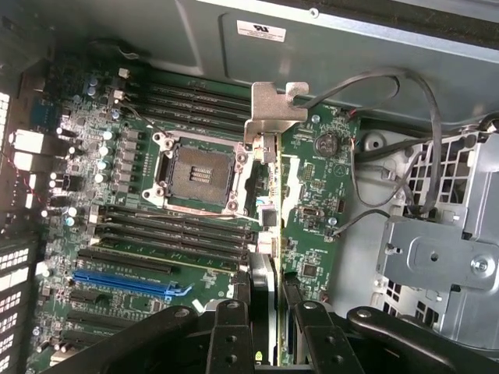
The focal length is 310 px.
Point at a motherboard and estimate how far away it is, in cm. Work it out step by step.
Pixel: (160, 206)
Edges: (41, 213), (339, 248)
Apparent span = √((339 - 41)² + (248 - 213)²) = 300 px
Physical span ≈ 28.5 cm
Depth = focal length · physical span / apparent span = 310 · 28.5 / 300 = 29.4 cm
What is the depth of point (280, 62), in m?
0.230
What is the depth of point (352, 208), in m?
0.309
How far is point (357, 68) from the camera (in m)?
0.213
